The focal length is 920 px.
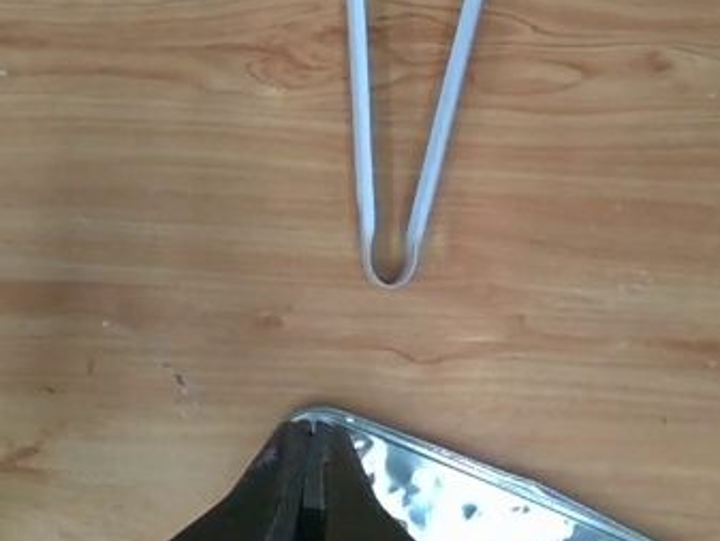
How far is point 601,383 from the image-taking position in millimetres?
359

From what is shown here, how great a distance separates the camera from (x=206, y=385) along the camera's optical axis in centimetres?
35.3

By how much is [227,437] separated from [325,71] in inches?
5.78

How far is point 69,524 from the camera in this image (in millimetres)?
347

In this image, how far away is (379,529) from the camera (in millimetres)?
97

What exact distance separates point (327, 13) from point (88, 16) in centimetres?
9.3

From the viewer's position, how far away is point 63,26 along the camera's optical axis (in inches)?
14.16

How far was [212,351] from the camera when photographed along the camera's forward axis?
35.4cm

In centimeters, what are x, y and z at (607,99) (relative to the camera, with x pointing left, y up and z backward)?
(-9.7, 6.7, -36.6)

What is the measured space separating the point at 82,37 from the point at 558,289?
0.21 m

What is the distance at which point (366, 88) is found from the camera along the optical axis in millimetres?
346

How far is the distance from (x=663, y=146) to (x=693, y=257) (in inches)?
1.78

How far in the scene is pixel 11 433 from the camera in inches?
13.73

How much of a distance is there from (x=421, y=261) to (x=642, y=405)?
0.10 meters

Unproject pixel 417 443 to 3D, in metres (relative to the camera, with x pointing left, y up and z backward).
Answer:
(-0.022, -0.067, -0.352)

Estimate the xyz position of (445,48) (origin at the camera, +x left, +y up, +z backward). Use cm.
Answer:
(-3.3, 8.6, -36.5)

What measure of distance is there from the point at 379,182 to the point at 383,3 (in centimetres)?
7.0

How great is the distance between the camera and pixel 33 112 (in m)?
0.36
